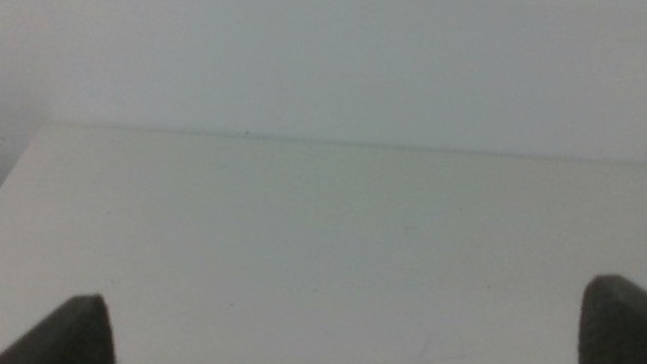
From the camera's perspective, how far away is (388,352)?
18.19 inches

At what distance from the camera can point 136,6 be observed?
60.6cm

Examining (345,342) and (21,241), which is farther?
(21,241)

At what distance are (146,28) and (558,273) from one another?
36.4cm

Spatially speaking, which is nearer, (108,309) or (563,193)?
(108,309)

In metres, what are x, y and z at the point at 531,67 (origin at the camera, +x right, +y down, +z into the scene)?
(0.167, -0.092, 0.623)

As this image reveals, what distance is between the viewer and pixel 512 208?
24.06 inches

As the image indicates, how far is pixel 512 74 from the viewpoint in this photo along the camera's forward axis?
2.055 feet

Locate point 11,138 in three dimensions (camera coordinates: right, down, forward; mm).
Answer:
(-266, -38, 665)

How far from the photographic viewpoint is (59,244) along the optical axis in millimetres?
527

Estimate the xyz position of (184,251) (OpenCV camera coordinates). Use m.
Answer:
(-0.094, 0.047, 0.529)

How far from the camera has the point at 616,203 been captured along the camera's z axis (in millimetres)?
632

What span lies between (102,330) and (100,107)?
565mm

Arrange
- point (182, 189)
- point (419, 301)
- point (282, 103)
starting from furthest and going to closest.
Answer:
1. point (282, 103)
2. point (182, 189)
3. point (419, 301)

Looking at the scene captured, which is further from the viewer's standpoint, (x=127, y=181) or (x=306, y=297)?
(x=127, y=181)

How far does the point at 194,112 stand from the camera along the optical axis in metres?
0.652

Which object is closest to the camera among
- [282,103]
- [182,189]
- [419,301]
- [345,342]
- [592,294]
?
[592,294]

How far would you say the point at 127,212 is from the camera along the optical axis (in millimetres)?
564

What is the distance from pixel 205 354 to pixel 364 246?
0.488ft

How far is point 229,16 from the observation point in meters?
0.609

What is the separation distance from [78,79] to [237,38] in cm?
13.8

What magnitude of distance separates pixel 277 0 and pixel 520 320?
29.9 cm

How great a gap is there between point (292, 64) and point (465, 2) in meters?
0.146
